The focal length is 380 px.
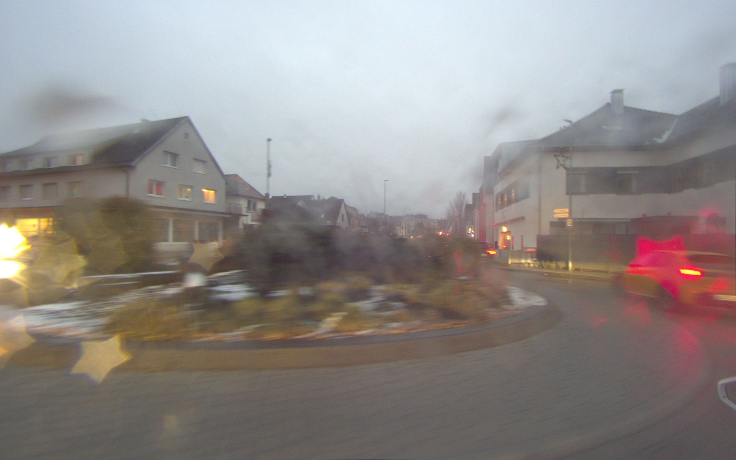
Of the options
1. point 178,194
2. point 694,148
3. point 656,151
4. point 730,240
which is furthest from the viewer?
point 178,194

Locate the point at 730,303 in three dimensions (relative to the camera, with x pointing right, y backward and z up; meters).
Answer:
(7.58, -7.94, -1.43)

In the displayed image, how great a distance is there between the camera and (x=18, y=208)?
41.2 meters

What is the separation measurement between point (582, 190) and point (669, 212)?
4.79 meters

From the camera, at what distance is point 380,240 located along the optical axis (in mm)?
9257

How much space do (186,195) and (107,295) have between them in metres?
34.0

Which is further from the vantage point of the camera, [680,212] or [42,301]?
[680,212]

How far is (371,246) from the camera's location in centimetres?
839

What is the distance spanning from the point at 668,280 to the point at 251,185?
45.5 metres

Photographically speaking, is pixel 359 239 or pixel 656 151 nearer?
pixel 359 239

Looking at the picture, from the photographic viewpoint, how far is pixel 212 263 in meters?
8.32

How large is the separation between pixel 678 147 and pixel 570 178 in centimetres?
581

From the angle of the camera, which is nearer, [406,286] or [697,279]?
[406,286]

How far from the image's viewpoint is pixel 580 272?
18.6 meters

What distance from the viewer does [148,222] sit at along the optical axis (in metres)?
8.38

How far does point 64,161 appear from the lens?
3502 centimetres

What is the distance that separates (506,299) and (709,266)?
4.87m

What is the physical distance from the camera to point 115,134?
3612cm

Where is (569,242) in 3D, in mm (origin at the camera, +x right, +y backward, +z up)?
(11426, -21758, -559)

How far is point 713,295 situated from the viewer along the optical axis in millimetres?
8107

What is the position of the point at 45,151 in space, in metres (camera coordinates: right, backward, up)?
(-31.51, -36.48, 7.55)

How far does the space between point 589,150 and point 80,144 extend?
42.0 meters

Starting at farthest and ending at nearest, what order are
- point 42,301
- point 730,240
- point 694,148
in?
point 694,148
point 730,240
point 42,301
